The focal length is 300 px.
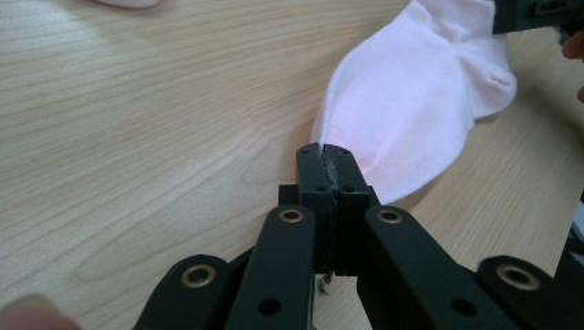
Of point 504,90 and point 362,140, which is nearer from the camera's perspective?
point 362,140

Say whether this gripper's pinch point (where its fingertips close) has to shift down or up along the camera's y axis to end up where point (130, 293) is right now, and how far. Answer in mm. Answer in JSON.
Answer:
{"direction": "down", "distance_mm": 30}

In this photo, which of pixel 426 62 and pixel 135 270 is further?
pixel 426 62

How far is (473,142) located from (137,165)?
0.618 feet

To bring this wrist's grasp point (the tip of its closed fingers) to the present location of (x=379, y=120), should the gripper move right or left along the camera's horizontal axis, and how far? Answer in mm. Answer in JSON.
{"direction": "right", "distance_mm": 33}

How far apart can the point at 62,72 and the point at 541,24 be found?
0.261 metres

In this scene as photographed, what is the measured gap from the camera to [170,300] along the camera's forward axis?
5.0 centimetres

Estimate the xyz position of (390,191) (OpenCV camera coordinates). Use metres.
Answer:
(0.041, 0.011, 0.123)

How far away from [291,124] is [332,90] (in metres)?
0.024

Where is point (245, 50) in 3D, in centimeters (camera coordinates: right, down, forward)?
(-2.3, -5.8, 15.1)

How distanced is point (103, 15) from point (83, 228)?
9.4cm

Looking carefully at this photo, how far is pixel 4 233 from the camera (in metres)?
0.082

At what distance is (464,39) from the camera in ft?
0.632

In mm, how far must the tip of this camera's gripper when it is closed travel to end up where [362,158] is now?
29

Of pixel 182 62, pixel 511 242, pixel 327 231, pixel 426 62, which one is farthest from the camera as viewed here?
pixel 426 62

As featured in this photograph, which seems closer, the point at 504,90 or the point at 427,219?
the point at 427,219

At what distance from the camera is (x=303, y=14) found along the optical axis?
0.185 m

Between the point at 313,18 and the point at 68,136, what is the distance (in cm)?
14.9

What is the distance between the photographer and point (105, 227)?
0.091m

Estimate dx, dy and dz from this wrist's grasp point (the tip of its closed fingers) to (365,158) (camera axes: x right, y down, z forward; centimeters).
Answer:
(2.3, -1.0, 1.7)

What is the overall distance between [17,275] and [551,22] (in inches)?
11.23

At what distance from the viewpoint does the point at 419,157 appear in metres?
0.140

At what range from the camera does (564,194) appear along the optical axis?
19.9 cm

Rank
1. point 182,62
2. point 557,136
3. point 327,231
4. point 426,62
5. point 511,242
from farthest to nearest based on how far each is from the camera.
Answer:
1. point 557,136
2. point 426,62
3. point 511,242
4. point 182,62
5. point 327,231

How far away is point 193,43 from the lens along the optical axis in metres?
0.140

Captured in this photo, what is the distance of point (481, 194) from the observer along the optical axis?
166 mm

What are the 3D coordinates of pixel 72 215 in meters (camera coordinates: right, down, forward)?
(-0.066, 0.015, 0.089)
